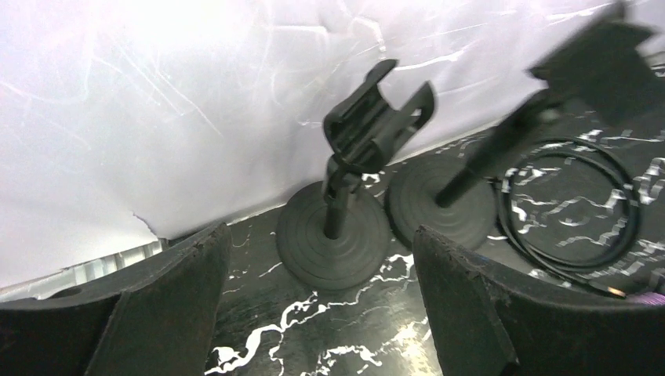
The camera's distance to pixel (x=285, y=134) is greater than its distance to the wall at (x=158, y=117) by 0.065 meters.
When pixel (x=569, y=298) and pixel (x=226, y=23) are compared by distance to the camera, the closer is pixel (x=569, y=298).
In this image, the depth of pixel (x=268, y=243) is roughly 0.342 meters.
Between pixel (x=161, y=167) and pixel (x=647, y=30), the one more in the foreground is pixel (x=647, y=30).
The distance from the camera to pixel (x=528, y=92) is 0.359 meters.
Measured point to point, pixel (x=285, y=134) and the wall at (x=158, y=117) are 0.089 meters apart.
The vector from pixel (x=226, y=23) to pixel (x=268, y=243) has a length of 0.233 meters.
The distance separating pixel (x=528, y=92) and pixel (x=161, y=167) is roughly 0.364 meters.
